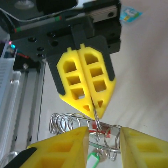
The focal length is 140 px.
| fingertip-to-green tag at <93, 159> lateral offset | 2 centimetres left |
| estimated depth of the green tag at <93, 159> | 26 centimetres |
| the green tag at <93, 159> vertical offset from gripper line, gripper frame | 17 centimetres down |
